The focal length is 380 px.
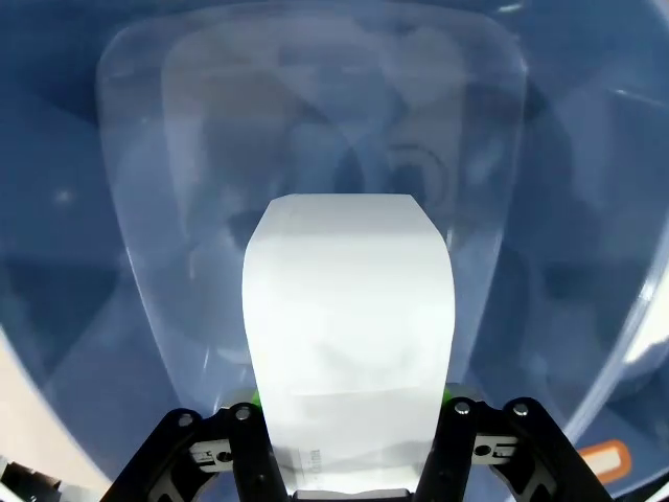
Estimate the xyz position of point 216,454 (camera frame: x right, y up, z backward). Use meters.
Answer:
(-0.038, -0.056, -0.101)

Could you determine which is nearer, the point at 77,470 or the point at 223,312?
the point at 223,312

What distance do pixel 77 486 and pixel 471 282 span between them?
525 mm

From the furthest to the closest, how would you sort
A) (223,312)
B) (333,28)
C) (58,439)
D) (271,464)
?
1. (58,439)
2. (223,312)
3. (333,28)
4. (271,464)

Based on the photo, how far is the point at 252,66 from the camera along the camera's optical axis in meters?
0.13

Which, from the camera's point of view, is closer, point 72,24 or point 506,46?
point 72,24

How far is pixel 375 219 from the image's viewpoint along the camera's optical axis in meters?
0.10

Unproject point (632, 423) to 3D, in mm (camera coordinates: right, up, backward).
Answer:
(235, -123, -222)

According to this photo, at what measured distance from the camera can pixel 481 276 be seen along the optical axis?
0.18 meters

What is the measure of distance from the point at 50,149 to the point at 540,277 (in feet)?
0.65

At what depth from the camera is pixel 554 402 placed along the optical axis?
0.13m

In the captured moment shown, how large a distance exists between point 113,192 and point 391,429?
0.500 feet

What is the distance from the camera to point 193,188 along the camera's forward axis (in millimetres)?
155

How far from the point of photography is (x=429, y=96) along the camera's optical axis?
13.8 cm

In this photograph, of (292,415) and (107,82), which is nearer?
(292,415)

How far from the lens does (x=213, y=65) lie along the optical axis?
0.420 feet

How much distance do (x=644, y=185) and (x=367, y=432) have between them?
107 mm

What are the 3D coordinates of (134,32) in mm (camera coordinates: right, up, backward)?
(-85, 97, -116)

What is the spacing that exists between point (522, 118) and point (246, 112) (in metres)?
0.12

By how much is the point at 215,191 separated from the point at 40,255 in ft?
0.26

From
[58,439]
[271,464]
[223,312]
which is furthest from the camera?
[58,439]

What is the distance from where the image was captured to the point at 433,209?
0.536 ft

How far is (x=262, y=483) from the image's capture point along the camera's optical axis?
8.1 centimetres
